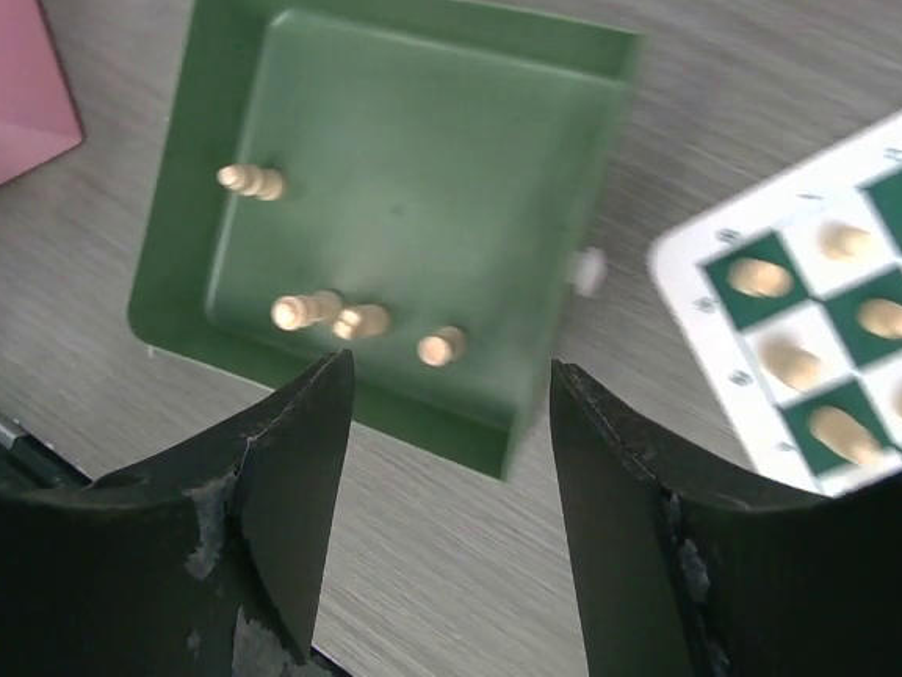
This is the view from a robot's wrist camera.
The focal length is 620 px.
**Question:** To withdraw sideways from the pink tray at (16, 121), should the gripper move to the left or to the right?
**Answer:** Right

**Question:** Which way, left or right, should the green tray at (437, 129) be dragged across the image to reach the pink tray at (16, 121)?
**Answer:** Left

**Question:** The pink tray at (16, 121) is the destination. Which way should the small cream wooden pawn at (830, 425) be pushed: left or right?
**Answer:** Left

